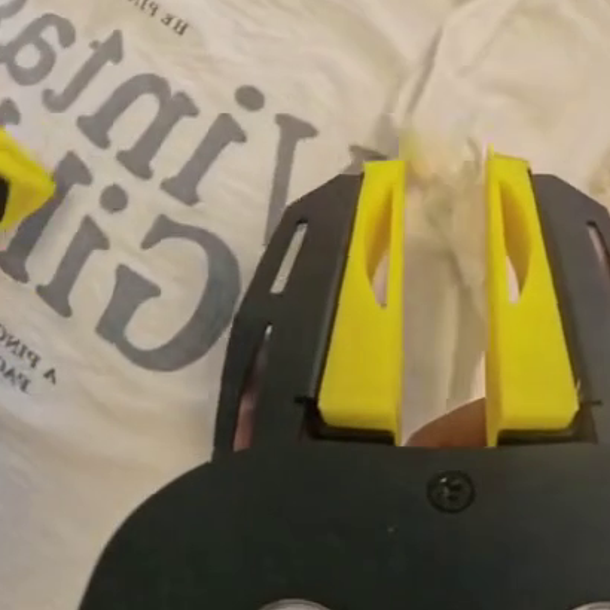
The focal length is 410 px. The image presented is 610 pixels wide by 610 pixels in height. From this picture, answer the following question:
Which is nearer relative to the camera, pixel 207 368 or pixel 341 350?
pixel 341 350

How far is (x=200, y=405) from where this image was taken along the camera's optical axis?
0.20 metres

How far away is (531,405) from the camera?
0.200 ft

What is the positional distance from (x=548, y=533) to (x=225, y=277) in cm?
17.3

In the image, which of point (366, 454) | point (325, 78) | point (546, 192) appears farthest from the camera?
point (325, 78)

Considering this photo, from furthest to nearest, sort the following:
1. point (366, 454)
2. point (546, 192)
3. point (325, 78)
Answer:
point (325, 78) → point (546, 192) → point (366, 454)

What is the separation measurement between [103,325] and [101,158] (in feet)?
0.26

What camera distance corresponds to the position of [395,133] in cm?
20.1

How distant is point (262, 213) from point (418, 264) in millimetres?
79

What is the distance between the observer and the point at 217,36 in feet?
0.65

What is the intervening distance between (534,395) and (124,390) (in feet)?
0.61

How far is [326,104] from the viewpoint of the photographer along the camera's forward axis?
7.84 inches

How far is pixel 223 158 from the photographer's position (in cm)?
19.9

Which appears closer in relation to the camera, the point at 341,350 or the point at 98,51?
the point at 341,350

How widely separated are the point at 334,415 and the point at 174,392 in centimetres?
14.6

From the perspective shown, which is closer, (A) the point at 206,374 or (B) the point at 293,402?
(B) the point at 293,402

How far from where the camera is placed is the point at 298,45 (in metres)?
0.20

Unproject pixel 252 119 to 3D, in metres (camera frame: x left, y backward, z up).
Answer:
(0.031, -0.199, 0.089)

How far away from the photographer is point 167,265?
0.20m

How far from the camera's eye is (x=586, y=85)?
19.0cm

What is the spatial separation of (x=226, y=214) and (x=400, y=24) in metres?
0.15

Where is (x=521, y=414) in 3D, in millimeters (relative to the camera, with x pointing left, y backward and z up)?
(-32, -61, -19)

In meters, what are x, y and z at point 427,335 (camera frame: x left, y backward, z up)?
(-0.059, -0.202, -0.016)
